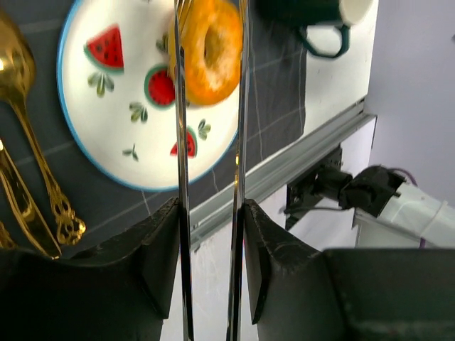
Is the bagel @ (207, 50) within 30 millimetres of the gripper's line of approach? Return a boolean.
True
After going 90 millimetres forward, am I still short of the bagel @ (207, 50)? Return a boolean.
True
